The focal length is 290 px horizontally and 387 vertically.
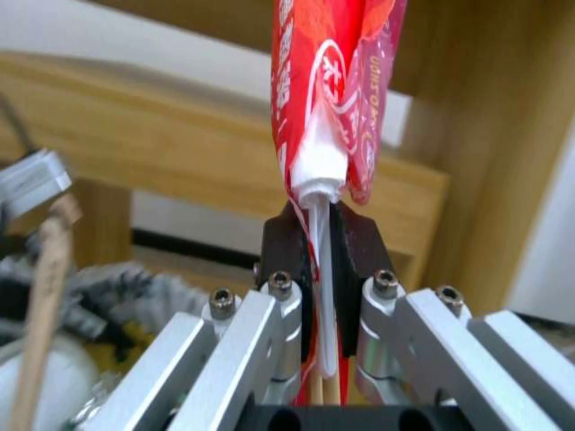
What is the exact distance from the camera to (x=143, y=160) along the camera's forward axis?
0.335 metres

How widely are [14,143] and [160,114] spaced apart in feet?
0.552

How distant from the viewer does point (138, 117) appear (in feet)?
1.060

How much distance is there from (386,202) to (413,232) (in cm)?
4.8

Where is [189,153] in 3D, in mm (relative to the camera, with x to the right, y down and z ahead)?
(-116, -53, 334)

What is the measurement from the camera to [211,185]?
34.3cm

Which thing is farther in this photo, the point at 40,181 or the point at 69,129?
the point at 69,129

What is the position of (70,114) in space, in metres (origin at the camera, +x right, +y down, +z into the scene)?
(-0.244, -0.083, 0.319)

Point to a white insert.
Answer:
(320, 173)

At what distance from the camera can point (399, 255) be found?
0.372 meters

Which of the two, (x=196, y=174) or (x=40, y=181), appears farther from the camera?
(x=196, y=174)

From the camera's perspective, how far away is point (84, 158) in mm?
332

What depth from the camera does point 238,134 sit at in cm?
33.0

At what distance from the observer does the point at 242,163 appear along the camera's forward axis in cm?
33.7

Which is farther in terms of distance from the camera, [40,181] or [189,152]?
[189,152]

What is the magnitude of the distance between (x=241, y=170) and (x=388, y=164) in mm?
174

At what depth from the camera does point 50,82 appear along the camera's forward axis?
1.007ft

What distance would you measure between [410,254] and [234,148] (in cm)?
23.9
